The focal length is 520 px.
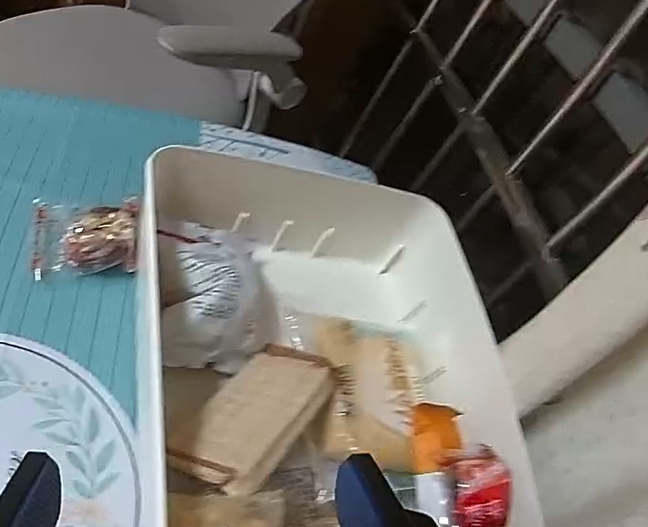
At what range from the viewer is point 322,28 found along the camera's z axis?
914 millimetres

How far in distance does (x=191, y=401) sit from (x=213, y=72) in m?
0.781

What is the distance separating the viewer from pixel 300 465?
0.273 meters

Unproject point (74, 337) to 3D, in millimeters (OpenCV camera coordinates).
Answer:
(-163, 47, 311)

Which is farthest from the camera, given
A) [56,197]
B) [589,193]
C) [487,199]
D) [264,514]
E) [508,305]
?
[487,199]

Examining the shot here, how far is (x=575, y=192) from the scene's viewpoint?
531 mm

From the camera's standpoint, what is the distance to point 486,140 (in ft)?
2.159

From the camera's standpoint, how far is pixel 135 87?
2.650 ft

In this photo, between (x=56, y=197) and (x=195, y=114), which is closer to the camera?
(x=56, y=197)

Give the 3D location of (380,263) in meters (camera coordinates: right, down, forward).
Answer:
(0.052, -0.001, 0.478)

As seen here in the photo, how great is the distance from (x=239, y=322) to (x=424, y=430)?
0.449 ft

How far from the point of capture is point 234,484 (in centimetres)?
23.2

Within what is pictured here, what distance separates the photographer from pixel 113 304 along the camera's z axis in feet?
1.115

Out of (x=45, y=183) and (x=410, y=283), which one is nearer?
(x=45, y=183)

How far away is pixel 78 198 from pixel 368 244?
9.77 inches

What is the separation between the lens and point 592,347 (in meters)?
0.287

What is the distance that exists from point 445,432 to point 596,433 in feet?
0.391

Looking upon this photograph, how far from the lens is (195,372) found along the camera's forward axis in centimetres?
31.2

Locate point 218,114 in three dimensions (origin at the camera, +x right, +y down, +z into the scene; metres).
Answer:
(-0.170, -0.257, 0.853)

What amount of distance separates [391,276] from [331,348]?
0.143 meters

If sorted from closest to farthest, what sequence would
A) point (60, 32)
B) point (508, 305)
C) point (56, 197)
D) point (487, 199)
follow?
point (56, 197), point (508, 305), point (487, 199), point (60, 32)

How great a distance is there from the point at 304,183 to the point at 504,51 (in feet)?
1.426

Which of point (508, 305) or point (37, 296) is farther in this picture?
point (508, 305)
